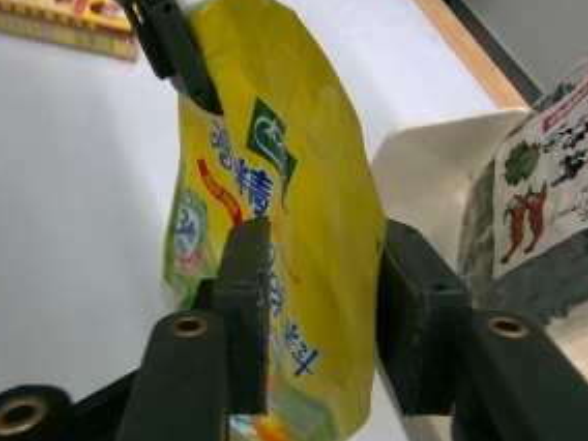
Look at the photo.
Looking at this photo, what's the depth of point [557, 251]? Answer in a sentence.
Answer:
The camera sees point [557, 251] at a depth of 19.9 cm.
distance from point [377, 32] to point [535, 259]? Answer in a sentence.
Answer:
Point [377, 32] and point [535, 259] sit about 34.6 cm from each other.
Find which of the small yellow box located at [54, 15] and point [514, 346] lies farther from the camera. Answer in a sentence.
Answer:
Between the small yellow box located at [54, 15] and point [514, 346], the object deeper in the scene is the small yellow box located at [54, 15].
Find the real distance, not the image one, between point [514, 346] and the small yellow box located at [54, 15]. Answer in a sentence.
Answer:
The vector from point [514, 346] to the small yellow box located at [54, 15] has a length of 40.6 cm.
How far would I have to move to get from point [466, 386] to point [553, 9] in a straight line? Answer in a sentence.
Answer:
From point [466, 386] to point [553, 9] it is 160.3 cm.
